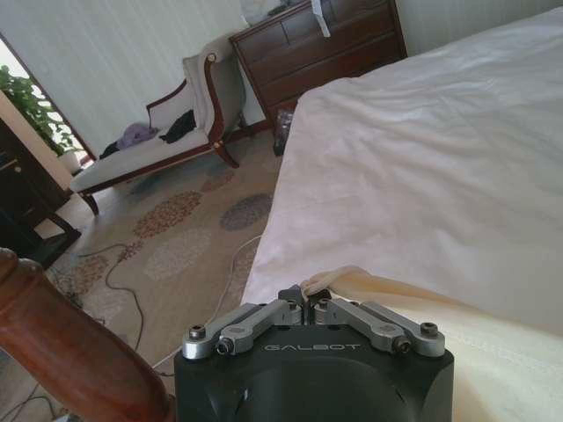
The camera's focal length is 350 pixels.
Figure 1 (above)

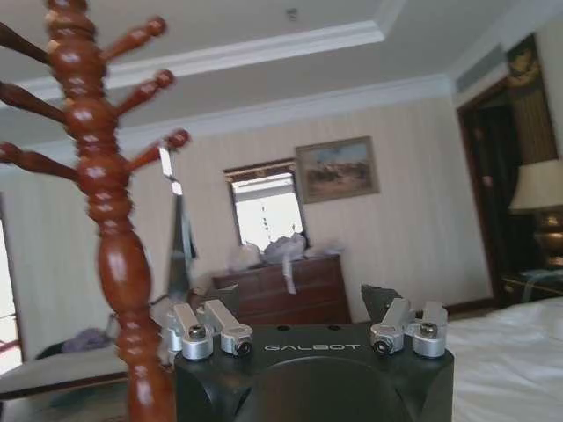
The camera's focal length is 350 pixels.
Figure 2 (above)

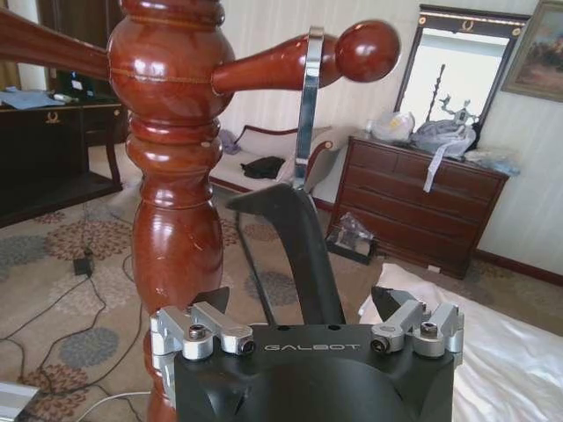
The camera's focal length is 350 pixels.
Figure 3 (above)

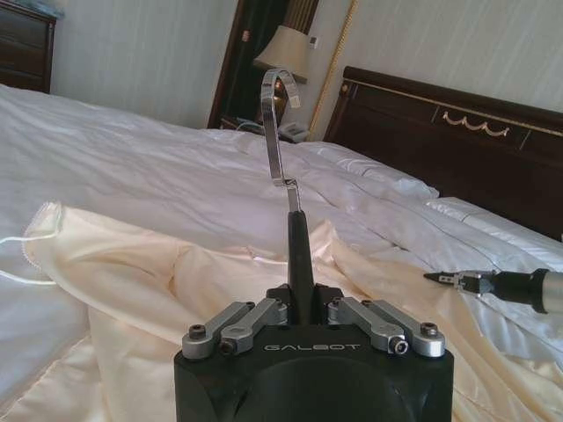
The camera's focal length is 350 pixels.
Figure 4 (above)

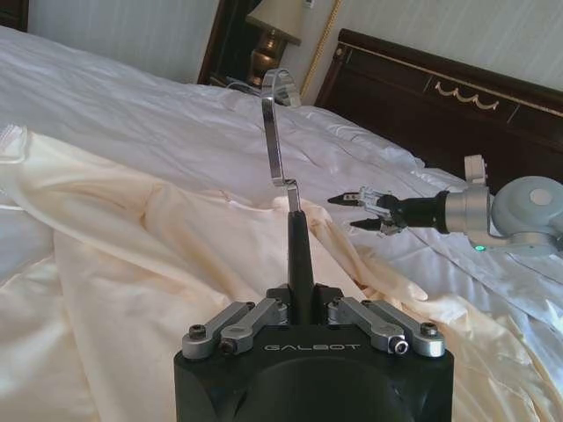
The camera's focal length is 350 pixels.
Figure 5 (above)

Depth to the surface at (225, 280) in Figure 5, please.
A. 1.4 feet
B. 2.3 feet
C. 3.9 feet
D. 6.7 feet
A

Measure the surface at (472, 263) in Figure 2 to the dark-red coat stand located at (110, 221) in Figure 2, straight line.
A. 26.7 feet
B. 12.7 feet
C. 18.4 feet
B

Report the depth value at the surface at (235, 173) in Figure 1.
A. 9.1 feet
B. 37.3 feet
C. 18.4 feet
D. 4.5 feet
A

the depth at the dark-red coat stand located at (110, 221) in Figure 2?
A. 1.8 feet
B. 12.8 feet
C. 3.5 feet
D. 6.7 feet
A

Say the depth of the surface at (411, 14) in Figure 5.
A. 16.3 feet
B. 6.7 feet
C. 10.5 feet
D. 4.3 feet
B

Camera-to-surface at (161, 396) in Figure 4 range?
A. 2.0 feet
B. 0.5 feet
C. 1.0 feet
C

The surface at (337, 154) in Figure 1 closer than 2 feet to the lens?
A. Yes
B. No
B

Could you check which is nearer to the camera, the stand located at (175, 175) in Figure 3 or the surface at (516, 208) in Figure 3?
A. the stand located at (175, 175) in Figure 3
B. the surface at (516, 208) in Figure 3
A

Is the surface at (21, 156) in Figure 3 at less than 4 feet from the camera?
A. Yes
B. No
B

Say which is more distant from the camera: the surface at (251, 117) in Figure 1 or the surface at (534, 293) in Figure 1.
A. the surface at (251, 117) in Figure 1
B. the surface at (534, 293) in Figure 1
A

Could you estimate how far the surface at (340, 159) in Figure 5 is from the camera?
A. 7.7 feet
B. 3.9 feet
B

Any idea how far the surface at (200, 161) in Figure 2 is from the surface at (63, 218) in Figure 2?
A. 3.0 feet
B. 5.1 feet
B

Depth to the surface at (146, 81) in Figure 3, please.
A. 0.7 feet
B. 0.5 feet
A

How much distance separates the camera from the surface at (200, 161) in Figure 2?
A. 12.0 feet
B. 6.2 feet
A

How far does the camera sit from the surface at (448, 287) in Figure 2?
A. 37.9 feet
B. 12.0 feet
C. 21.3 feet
B

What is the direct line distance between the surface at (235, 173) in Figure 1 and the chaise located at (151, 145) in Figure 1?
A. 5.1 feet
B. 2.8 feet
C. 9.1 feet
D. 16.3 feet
B

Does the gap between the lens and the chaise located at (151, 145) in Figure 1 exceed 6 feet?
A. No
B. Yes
B

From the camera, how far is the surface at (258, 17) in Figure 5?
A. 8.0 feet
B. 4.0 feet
A

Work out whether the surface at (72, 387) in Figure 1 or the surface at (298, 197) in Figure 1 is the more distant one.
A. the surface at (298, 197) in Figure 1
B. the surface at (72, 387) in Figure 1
A

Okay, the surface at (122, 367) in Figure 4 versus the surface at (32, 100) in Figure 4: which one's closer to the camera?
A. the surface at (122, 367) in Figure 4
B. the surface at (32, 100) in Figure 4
A

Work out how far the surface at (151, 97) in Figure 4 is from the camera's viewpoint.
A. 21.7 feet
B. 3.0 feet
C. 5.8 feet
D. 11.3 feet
D

